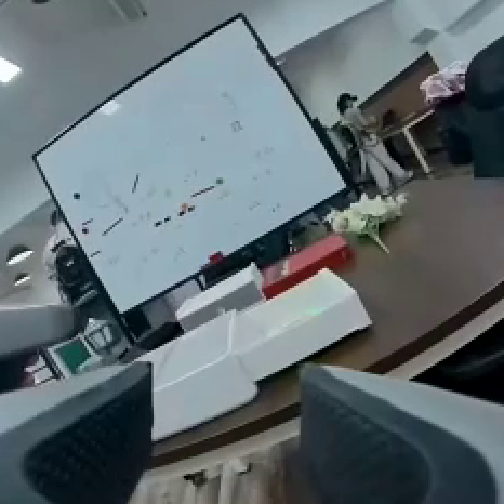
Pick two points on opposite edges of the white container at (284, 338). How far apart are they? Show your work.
Real size ≈ 19.7 cm
Edges: (237, 354), (356, 292)
Apparent size = sqrt((356 - 237)^2 + (354 - 292)^2) = 134 px
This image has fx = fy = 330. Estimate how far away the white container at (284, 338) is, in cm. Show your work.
Depth = focal length * real size / apparent size = 330 * 19.7 / 134 = 48.5 cm
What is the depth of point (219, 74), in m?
1.339
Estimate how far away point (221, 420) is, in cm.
43.3
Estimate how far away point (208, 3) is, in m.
3.309
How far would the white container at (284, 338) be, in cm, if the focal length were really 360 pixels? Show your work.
Depth = focal length * real size / apparent size = 360 * 19.7 / 134 = 52.9 cm
